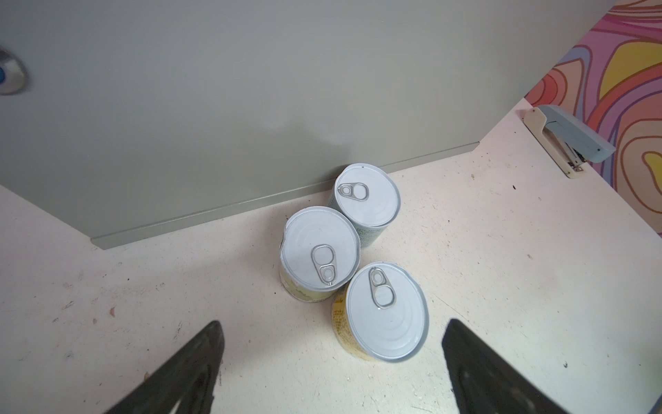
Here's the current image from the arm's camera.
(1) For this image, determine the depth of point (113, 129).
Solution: 14.1 centimeters.
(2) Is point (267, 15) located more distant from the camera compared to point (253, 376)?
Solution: No.
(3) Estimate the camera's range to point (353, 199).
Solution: 24.2 centimeters.
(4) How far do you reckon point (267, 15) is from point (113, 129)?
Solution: 11.3 centimeters.
